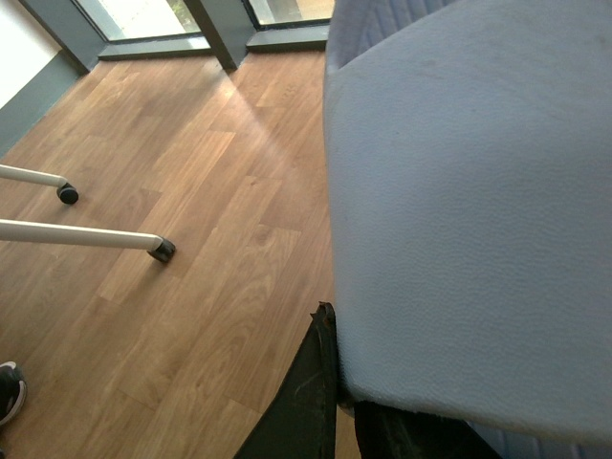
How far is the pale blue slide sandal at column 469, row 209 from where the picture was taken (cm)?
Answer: 6.2
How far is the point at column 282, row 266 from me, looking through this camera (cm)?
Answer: 73.4
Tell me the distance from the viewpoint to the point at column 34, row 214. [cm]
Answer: 115.2
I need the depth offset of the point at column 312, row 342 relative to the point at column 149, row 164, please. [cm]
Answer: -101.2
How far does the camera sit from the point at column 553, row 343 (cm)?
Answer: 5.8
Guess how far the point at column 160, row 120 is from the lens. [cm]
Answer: 121.3
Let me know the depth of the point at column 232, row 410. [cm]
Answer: 61.2
